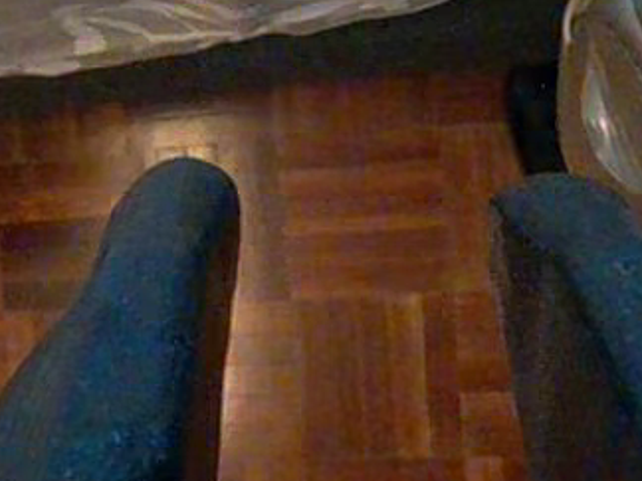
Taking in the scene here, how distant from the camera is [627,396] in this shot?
0.213 ft

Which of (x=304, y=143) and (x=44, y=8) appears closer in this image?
(x=44, y=8)

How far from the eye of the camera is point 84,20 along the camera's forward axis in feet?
0.954

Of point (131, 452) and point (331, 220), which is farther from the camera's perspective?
point (331, 220)

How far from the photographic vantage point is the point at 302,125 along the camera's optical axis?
2.170 feet

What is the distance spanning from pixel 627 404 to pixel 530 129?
22.01 inches

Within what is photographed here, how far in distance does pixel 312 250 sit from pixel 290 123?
0.108m

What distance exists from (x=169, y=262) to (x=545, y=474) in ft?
0.151

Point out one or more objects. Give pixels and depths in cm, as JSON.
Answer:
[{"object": "wooden parquet floor", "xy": [341, 379], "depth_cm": 69.6}]

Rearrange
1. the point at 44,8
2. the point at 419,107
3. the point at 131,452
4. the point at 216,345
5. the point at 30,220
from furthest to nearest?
the point at 30,220, the point at 419,107, the point at 44,8, the point at 216,345, the point at 131,452

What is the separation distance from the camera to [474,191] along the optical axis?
2.128ft

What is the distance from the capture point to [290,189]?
67.2 cm

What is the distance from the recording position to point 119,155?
0.699 meters

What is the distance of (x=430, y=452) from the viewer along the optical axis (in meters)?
0.698

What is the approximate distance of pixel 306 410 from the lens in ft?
2.316

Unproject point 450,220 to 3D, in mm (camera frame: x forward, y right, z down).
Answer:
(656, 104, -17)

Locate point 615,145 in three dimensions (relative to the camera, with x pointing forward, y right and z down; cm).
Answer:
(27.1, 10.0, -3.3)

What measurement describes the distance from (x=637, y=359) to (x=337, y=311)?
62.1 centimetres
